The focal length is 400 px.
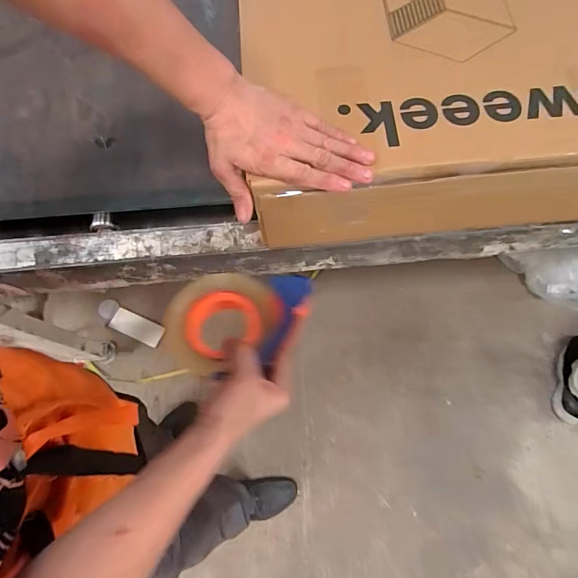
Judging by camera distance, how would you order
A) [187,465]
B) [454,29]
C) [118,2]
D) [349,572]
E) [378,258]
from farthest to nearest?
[349,572]
[378,258]
[454,29]
[187,465]
[118,2]

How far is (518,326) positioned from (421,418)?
451 mm

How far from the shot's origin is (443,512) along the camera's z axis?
1128 mm

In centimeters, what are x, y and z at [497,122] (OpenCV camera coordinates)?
(21.3, -17.0, 39.2)

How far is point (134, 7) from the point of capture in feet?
0.922

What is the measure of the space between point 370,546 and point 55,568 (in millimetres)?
1044

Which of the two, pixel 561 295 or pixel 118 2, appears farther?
pixel 561 295

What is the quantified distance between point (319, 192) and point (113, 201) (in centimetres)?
31.6

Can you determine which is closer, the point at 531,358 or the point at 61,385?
the point at 61,385

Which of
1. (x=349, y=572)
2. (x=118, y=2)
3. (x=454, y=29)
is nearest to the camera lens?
(x=118, y=2)

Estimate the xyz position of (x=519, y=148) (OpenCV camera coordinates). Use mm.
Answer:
(227, -139, 379)

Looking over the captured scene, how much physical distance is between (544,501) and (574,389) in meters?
0.320

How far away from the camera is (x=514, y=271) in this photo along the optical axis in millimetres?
1334

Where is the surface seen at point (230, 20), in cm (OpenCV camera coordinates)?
(-10.5, -49.0, 70.2)

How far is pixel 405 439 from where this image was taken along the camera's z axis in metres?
1.197

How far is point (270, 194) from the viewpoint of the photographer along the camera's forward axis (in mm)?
395

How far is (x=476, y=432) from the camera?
119.5 cm

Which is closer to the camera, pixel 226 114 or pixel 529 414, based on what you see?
pixel 226 114

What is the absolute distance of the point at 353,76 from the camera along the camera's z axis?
16.46 inches

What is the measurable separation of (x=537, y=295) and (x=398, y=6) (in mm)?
1189

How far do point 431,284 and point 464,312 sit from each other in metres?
0.139

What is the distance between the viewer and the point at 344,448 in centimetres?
121.4

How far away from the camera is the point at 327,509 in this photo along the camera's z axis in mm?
1185
